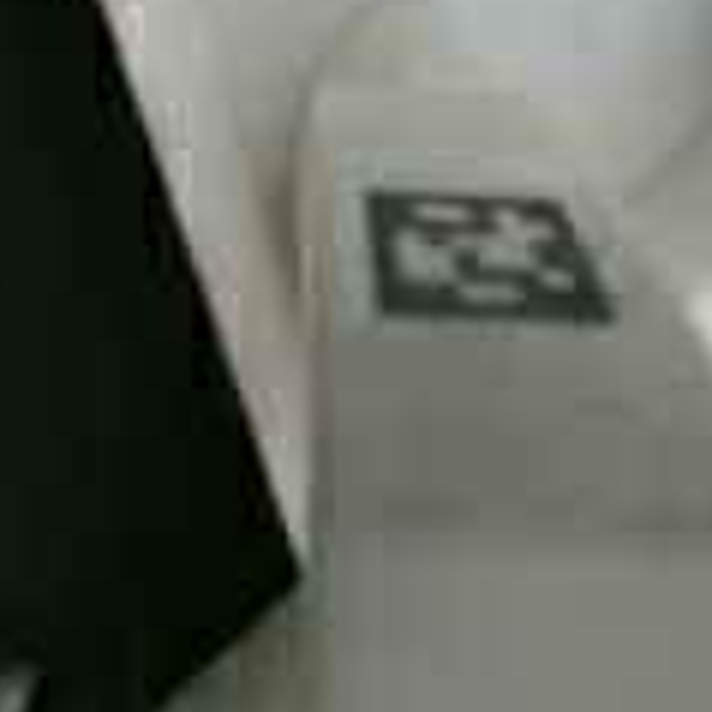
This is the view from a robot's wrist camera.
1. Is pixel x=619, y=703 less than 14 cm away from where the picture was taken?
yes
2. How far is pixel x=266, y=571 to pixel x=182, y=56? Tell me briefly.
Estimated: 6.1 cm.
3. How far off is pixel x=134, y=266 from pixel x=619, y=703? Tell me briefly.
9.9 cm or so.
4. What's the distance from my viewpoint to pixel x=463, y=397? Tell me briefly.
It's 7.1 cm away.
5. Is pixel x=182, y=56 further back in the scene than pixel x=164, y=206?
no
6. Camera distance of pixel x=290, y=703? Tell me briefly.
I'd estimate 14.6 cm.
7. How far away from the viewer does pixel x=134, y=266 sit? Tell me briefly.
About 14.7 cm from the camera.
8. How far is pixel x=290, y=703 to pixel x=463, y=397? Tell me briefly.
8.2 cm or so.
